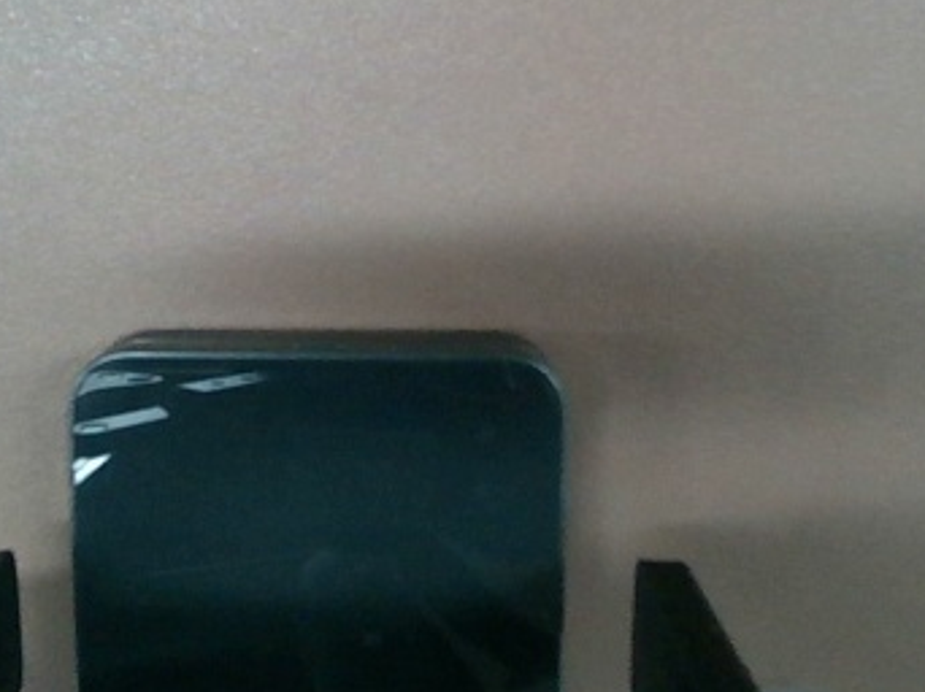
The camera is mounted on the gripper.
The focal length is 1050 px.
How far left or right of the fingertips is the phone? [m] About 0.001 metres to the left.
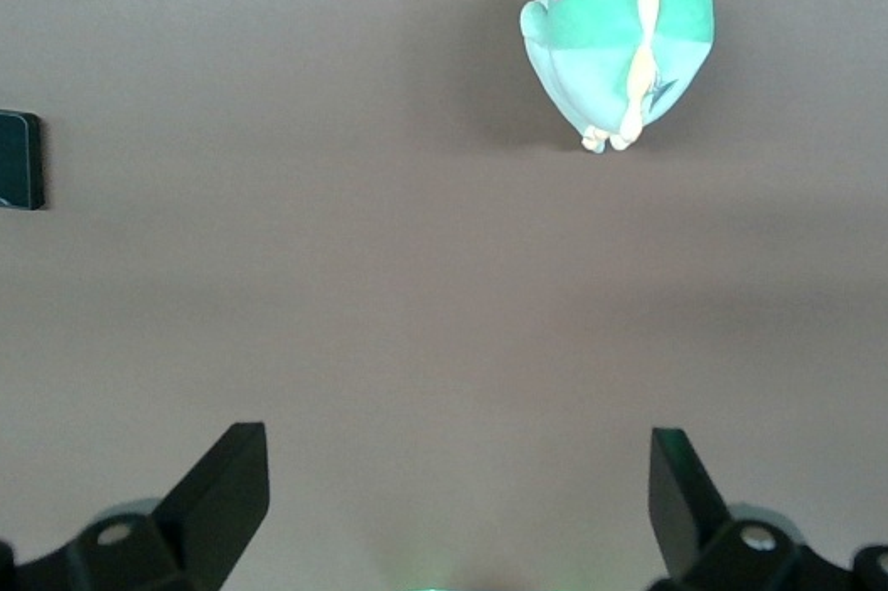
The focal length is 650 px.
How far left or right of the fingertips is the green plush dinosaur? [m] About 0.076 metres to the right.
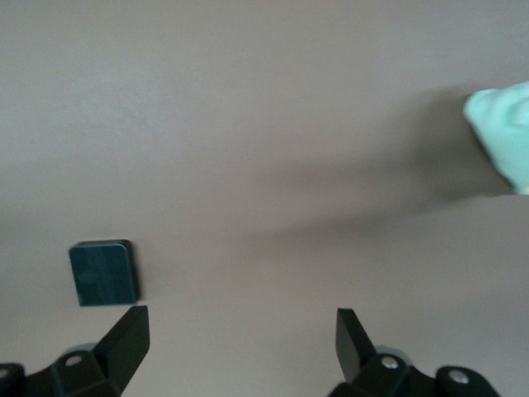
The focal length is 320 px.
How far left or right of the fingertips is the green plush dinosaur? [m] About 0.239 metres to the right.
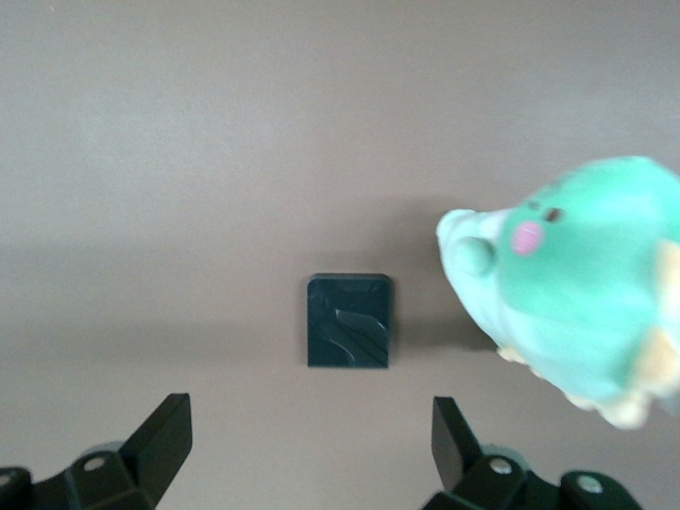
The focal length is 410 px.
How far left or right of the fingertips is the green plush dinosaur? [m] About 0.117 metres to the right.
